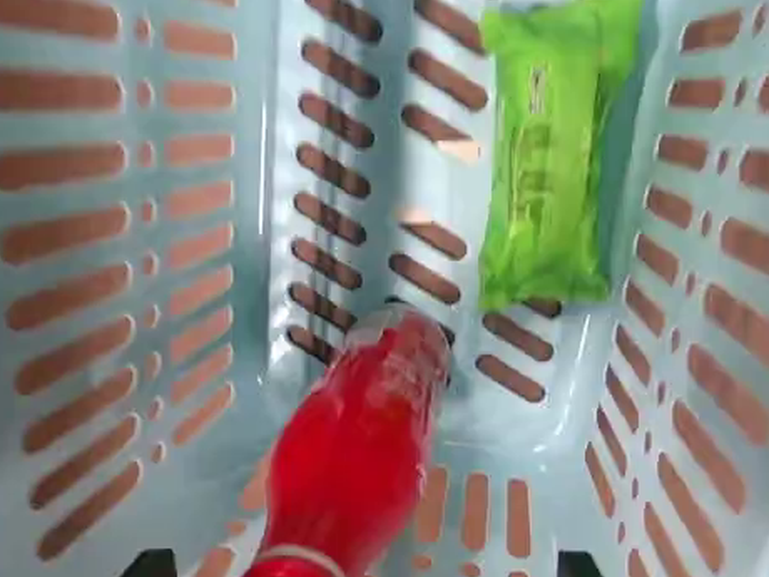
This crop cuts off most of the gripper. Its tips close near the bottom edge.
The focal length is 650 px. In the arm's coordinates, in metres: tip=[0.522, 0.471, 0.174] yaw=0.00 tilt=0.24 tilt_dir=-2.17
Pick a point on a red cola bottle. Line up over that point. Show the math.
Red cola bottle: pixel (350, 477)
Spot straight below the gripper: (371, 557)
Gap right in the picture ≈ -0.010 m
Gap up in the picture ≈ 0.009 m
Picture right, in the arm's axes = (cos(yaw), sin(yaw)) = (cos(0.00), sin(0.00)) = (1.000, 0.000)
Picture up, in the arm's axes = (-sin(yaw), cos(yaw)) = (0.000, 1.000)
Move = gap right × picture right + gap up × picture up = -0.010 × (1.000, 0.000) + 0.009 × (0.000, 1.000) = (-0.010, 0.009) m
New position = tip + move = (0.522, 0.471) + (-0.010, 0.009) = (0.512, 0.480) m
Length of the move = √((-0.010)² + 0.009²) = 0.013 m
Lined up to begin with (within 0.02 m)? 0.013 < 0.02, so yes
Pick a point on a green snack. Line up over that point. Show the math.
Green snack: pixel (554, 142)
Spot straight below the gripper: (371, 557)
Gap right in the picture ≈ 0.047 m
Gap up in the picture ≈ 0.092 m
Picture right, in the arm's axes = (cos(yaw), sin(yaw)) = (cos(0.00), sin(0.00)) = (1.000, 0.000)
Picture up, in the arm's axes = (-sin(yaw), cos(yaw)) = (0.000, 1.000)
Move = gap right × picture right + gap up × picture up = 0.047 × (1.000, 0.000) + 0.092 × (0.000, 1.000) = (0.047, 0.092) m
New position = tip + move = (0.522, 0.471) + (0.047, 0.092) = (0.569, 0.563) m
Length of the move = √(0.047² + 0.092²) = 0.103 m
Lined up to begin with (within 0.02 m)? 0.103 ≥ 0.02, so no
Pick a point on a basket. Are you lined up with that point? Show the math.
Basket: pixel (71, 178)
Spot straight below the gripper: (371, 557)
Gap right in the picture ≈ -0.094 m
Gap up in the picture ≈ 0.086 m
Picture right, in the arm's axes = (cos(yaw), sin(yaw)) = (cos(0.00), sin(0.00)) = (1.000, 0.000)
Picture up, in the arm's axes = (-sin(yaw), cos(yaw)) = (0.000, 1.000)
Move = gap right × picture right + gap up × picture up = -0.094 × (1.000, 0.000) + 0.086 × (0.000, 1.000) = (-0.094, 0.086) m
New position = tip + move = (0.522, 0.471) + (-0.094, 0.086) = (0.428, 0.557) m
Length of the move = √((-0.094)² + 0.086²) = 0.127 m
Lined up (within 0.02 m)? 0.127 ≥ 0.02, so no
